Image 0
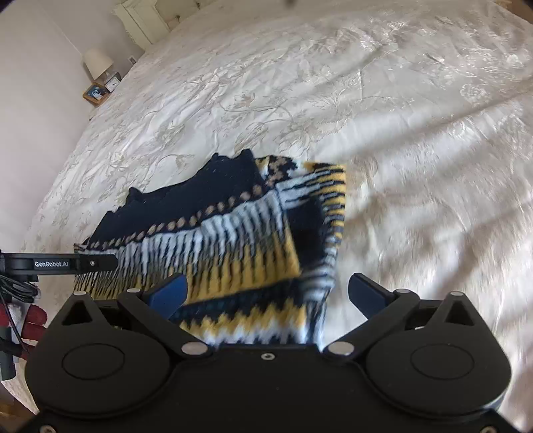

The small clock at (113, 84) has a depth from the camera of 129.0 cm.
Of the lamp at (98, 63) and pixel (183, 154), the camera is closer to pixel (183, 154).
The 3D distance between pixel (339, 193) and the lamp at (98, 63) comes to 197.4 cm.
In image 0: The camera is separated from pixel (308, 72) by 36.3 cm.
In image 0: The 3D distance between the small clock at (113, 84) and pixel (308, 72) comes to 165.8 cm.
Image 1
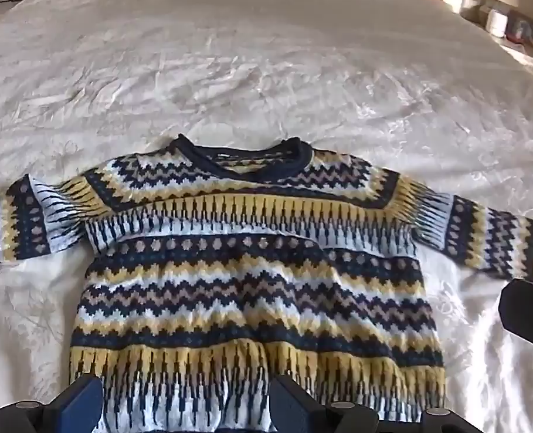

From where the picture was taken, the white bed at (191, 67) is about 84.3 cm away.
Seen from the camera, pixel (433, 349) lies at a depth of 40.6 cm.
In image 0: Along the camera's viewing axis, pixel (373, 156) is 23.4 cm out.
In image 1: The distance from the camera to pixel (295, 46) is 101.4 cm.
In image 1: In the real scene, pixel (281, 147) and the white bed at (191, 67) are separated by 32.8 cm, point to point.
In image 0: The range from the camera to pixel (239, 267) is 22.0 cm.
